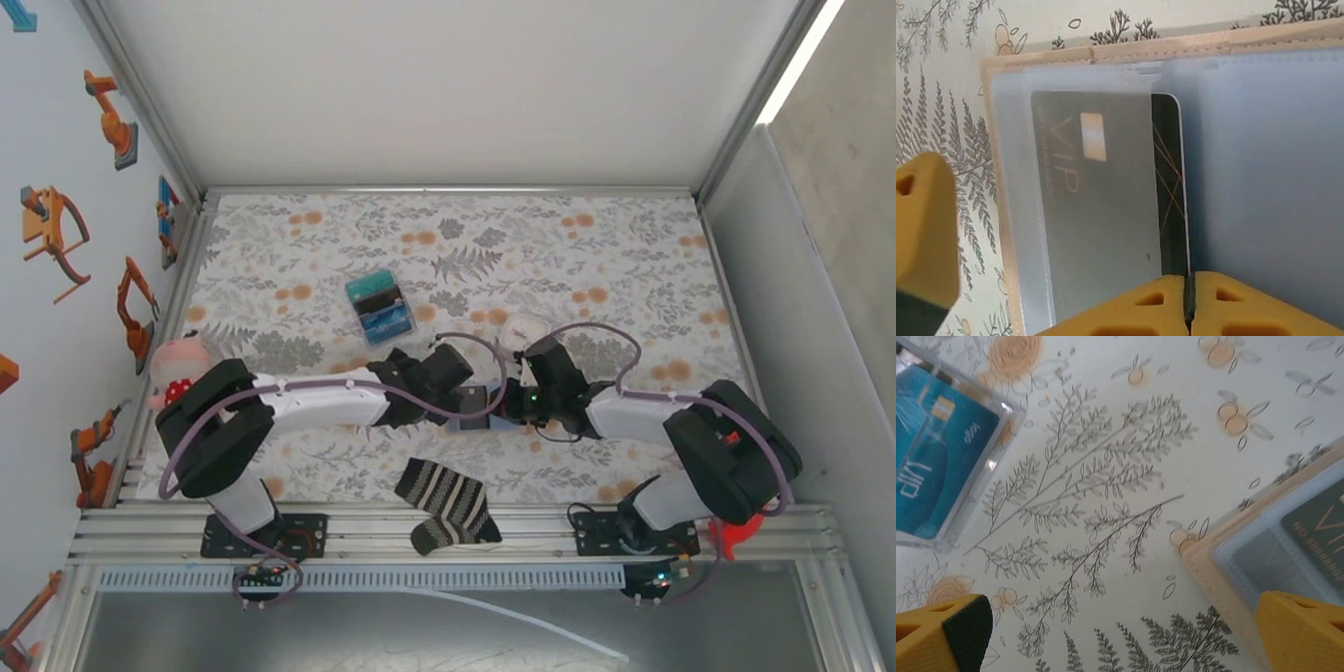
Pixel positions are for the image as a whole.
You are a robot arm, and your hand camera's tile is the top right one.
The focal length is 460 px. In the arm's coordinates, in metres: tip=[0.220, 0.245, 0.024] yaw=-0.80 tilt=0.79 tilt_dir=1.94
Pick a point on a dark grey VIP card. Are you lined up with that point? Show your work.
Dark grey VIP card: at (1167, 191)
Going straight down, the gripper lands at: (1220, 282)
Gap right in the picture ≈ -0.010 m
Gap up in the picture ≈ 0.020 m
Picture right, in the arm's axes = (cos(yaw), sin(yaw)) = (cos(-0.80), sin(-0.80)) = (0.697, -0.717)
Picture up, in the arm's axes = (-sin(yaw), cos(yaw)) = (0.717, 0.697)
Move = gap right × picture right + gap up × picture up = -0.010 × (0.697, -0.717) + 0.020 × (0.717, 0.697) = (0.007, 0.021) m
Goal = tip + move = (0.220, 0.245) + (0.007, 0.021) = (0.227, 0.266) m
Length of the move = √(0.007² + 0.021²) = 0.022 m
Lined up (within 0.02 m)? 0.022 ≥ 0.02, so no
